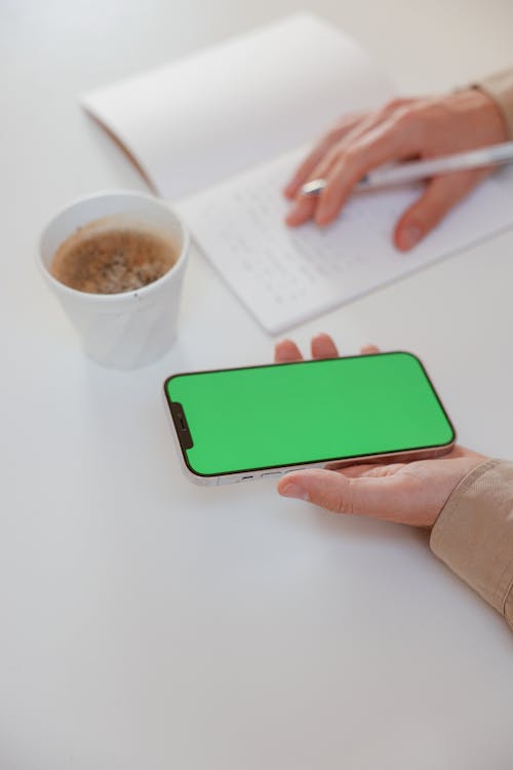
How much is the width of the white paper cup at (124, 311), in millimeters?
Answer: Approx. 74 mm
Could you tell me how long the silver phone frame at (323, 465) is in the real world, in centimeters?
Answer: Approx. 14.3 cm
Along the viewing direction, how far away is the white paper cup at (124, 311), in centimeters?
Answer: Approx. 59.6 cm
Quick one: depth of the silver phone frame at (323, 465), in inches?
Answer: Approx. 22.6 in
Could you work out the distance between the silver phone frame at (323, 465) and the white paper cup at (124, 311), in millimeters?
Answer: Approx. 135 mm
